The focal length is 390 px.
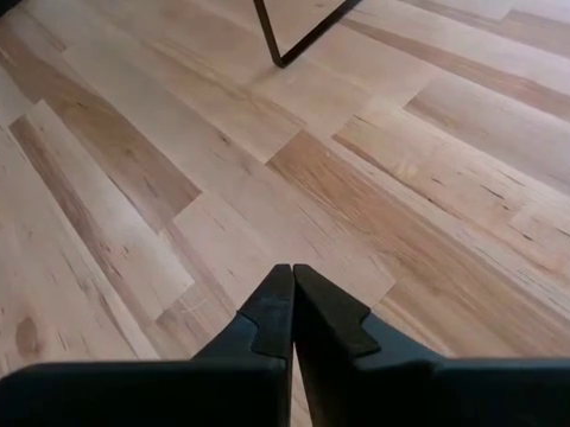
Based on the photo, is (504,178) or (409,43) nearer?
(504,178)

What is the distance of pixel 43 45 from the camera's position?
0.420 m

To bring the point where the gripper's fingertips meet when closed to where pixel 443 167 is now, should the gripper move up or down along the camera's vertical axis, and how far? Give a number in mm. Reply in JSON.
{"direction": "up", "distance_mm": 46}

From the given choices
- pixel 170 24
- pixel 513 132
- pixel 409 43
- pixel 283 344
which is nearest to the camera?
pixel 283 344

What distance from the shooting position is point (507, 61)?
265 millimetres

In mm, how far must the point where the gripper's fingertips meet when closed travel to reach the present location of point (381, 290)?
116

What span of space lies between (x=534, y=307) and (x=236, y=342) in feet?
0.604

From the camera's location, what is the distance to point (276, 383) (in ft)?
0.118

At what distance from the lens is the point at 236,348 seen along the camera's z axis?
0.061 m

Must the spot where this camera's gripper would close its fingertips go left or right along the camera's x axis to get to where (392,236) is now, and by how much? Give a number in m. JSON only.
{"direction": "right", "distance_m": 0.058}

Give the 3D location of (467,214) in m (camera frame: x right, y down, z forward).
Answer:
(0.101, 0.000, 0.222)

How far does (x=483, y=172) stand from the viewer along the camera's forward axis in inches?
9.11

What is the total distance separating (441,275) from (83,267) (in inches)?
9.09

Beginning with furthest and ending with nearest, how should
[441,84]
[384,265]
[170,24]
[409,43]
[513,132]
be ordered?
[170,24]
[409,43]
[441,84]
[513,132]
[384,265]

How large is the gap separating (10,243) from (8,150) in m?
0.110

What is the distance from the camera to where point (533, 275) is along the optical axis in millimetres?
200

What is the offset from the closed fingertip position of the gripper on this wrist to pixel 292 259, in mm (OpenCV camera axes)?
(1, 8, 122)

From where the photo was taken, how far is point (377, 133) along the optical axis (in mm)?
261

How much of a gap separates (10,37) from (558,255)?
58.8 centimetres

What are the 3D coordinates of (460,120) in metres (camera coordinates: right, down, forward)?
(0.111, -0.059, 0.252)

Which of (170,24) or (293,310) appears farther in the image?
(170,24)

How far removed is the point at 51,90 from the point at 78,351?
0.277 meters

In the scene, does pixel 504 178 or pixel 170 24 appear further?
pixel 170 24

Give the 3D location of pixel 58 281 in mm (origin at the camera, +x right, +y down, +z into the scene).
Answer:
(-160, 48, 261)

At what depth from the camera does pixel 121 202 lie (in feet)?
0.928

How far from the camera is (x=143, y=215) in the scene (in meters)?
0.272

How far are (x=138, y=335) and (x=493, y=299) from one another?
7.82 inches
